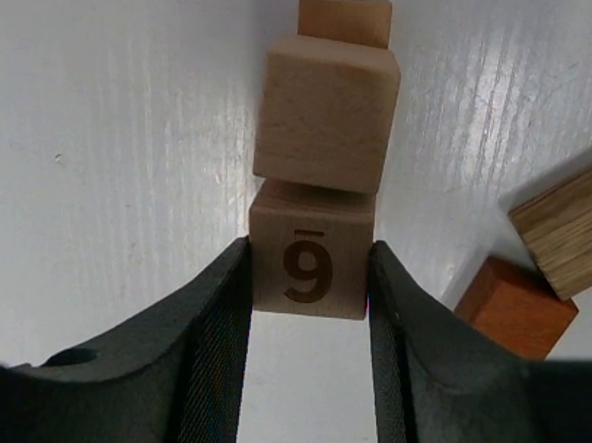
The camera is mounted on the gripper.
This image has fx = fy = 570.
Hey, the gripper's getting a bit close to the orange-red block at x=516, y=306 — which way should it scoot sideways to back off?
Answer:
left
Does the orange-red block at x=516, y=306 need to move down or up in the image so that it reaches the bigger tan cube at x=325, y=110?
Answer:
up
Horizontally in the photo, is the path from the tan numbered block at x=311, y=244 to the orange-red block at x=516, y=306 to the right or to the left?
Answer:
right
